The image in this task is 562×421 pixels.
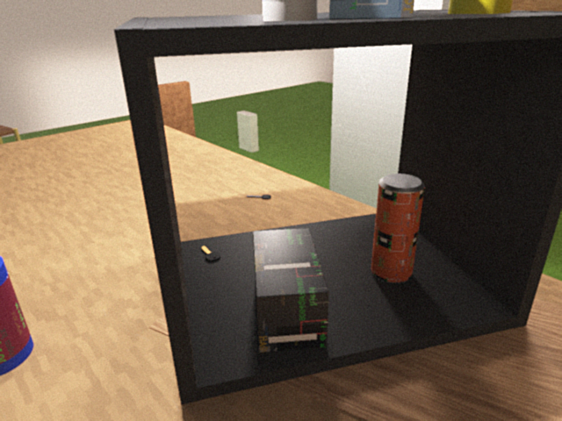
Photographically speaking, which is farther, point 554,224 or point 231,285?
point 231,285

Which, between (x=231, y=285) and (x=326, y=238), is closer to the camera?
(x=231, y=285)

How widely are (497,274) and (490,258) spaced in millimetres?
20

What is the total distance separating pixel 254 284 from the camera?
1.804 ft

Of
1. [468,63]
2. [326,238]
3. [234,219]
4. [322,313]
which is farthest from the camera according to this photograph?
[234,219]

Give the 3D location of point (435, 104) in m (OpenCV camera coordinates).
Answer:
(0.212, -0.145, 0.579)

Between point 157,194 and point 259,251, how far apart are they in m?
0.195

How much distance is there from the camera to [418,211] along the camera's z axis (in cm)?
50.3

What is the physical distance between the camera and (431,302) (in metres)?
0.511

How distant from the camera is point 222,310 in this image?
504 mm

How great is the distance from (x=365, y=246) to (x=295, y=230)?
0.496 feet

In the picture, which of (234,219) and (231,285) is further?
(234,219)

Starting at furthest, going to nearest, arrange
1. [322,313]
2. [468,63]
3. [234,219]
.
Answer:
[234,219], [468,63], [322,313]

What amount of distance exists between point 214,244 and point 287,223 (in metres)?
0.151

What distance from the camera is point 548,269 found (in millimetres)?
1881

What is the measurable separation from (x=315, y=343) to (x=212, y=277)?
0.183 metres

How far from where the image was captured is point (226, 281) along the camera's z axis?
0.556m

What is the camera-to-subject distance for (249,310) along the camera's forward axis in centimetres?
50.3

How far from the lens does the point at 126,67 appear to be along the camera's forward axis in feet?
0.888

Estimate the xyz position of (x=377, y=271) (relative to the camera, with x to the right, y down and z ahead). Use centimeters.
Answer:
(12.4, 7.9, 54.8)

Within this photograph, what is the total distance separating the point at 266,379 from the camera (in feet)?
1.386

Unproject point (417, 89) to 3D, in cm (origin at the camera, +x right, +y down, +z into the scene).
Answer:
(19.9, -17.6, 61.7)

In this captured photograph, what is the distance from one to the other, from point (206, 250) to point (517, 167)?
0.414m
